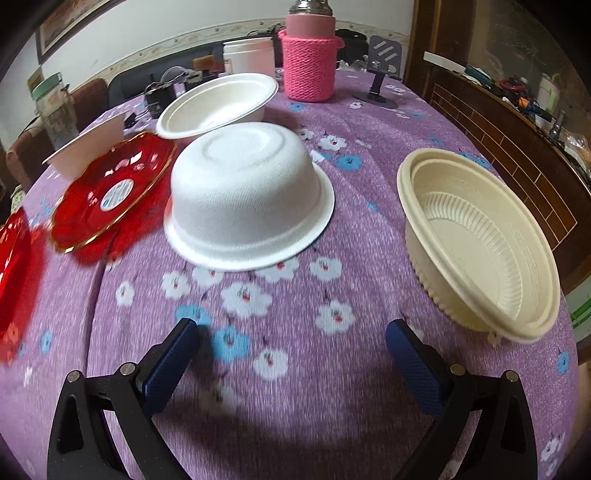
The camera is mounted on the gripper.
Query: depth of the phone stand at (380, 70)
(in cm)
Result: 25.7 cm
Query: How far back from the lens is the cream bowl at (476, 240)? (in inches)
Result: 5.5 in
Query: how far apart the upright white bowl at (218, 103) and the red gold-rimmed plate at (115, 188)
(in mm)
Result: 158 mm
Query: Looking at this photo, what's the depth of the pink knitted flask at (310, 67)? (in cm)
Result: 22.8 cm
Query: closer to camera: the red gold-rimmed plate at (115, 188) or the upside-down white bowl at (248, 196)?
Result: The upside-down white bowl
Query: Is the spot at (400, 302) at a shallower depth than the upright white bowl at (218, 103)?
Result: Yes
